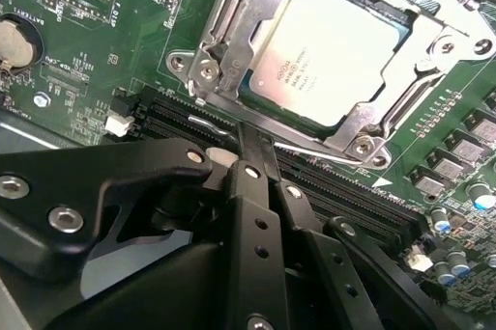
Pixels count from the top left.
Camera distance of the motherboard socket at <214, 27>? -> Looking through the camera, the motherboard socket at <214, 27> is about 138 mm away.
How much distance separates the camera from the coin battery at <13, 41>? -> Seen from the camera, the coin battery at <13, 41> lies at a depth of 156 mm.
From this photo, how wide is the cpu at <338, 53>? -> The real width of the cpu at <338, 53> is roughly 45 mm.
